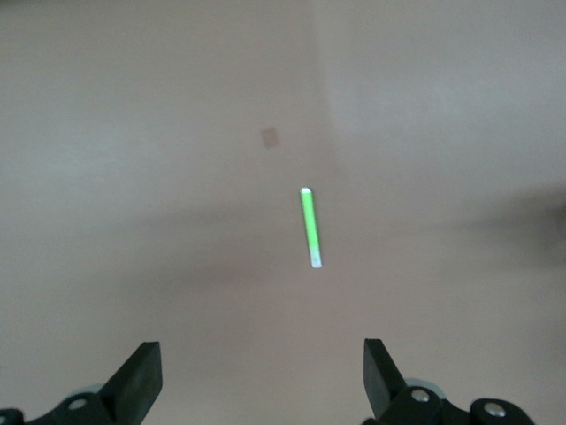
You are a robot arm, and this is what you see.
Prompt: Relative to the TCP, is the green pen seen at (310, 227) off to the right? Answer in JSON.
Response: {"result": true}

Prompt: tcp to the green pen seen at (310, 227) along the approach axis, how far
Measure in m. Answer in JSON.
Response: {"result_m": 0.406}

